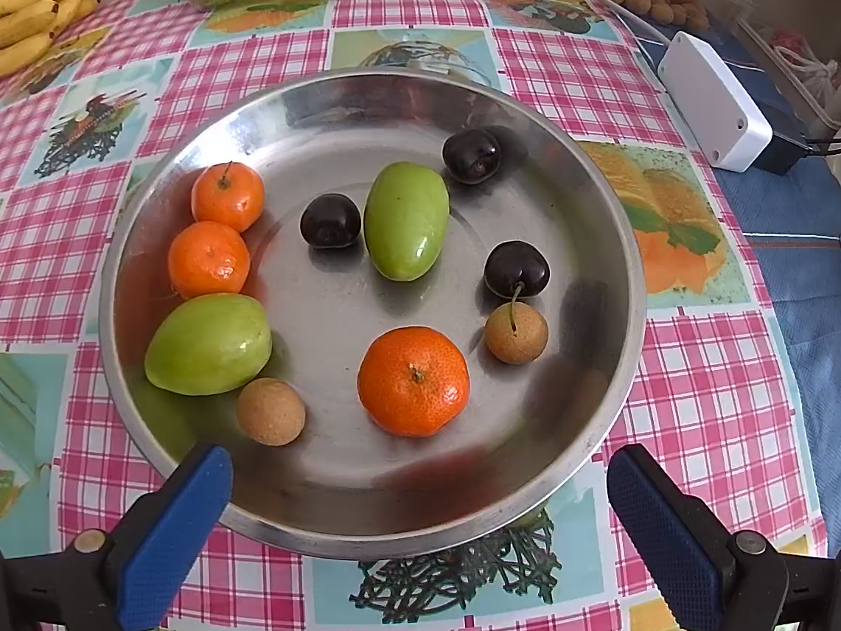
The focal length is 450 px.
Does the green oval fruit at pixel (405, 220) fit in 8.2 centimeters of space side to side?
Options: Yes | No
Yes
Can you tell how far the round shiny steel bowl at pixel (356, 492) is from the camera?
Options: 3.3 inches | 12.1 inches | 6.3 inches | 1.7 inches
6.3 inches
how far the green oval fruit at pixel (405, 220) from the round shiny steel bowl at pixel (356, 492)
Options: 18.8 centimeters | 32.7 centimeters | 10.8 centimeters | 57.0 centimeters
10.8 centimeters
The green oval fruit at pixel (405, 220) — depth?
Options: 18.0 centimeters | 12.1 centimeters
18.0 centimeters
